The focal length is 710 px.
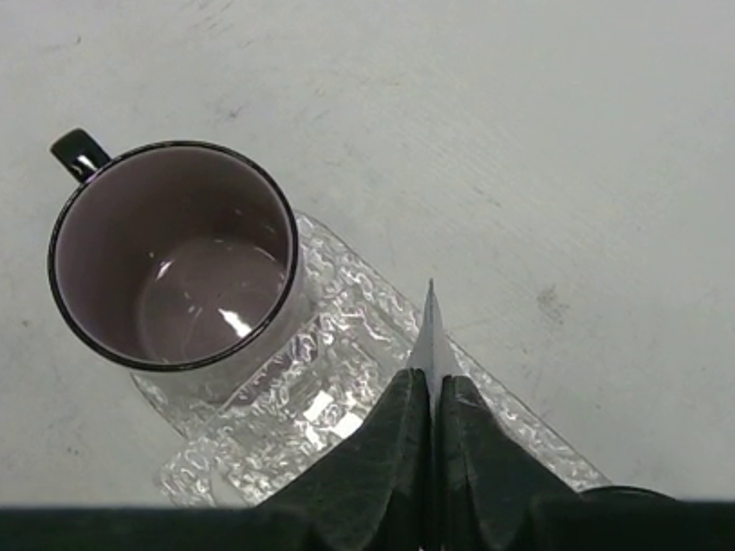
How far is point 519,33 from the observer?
0.402 metres

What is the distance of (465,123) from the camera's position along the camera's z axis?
1.259 ft

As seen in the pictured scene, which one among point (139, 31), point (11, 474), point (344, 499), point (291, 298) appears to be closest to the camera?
point (344, 499)

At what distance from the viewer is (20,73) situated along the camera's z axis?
0.399 meters

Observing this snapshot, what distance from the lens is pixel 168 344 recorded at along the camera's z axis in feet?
1.105

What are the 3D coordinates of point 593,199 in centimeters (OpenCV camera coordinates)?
(12.0, -4.0, 36.7)

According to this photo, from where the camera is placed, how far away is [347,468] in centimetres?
9.3

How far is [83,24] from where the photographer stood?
1.340 ft

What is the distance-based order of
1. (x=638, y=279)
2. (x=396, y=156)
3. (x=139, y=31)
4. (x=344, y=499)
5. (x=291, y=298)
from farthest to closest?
(x=139, y=31)
(x=396, y=156)
(x=638, y=279)
(x=291, y=298)
(x=344, y=499)

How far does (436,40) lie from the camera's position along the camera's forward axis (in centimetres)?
40.2

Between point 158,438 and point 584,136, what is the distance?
26.5cm

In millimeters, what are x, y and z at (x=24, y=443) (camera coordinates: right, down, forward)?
(-153, 76, 334)

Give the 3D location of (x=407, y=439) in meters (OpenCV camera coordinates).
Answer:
(0.006, 0.024, 0.103)

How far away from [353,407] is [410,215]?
0.102 metres

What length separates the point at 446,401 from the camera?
0.123 m

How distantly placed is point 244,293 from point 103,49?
16.6 cm

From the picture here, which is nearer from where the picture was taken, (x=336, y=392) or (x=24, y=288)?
(x=336, y=392)

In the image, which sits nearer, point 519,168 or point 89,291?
point 89,291

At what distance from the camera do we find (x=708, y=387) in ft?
1.090

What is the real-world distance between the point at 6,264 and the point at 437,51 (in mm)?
247

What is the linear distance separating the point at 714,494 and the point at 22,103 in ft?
1.310

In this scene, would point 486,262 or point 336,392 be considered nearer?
point 336,392

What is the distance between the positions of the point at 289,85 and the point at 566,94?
0.151 meters
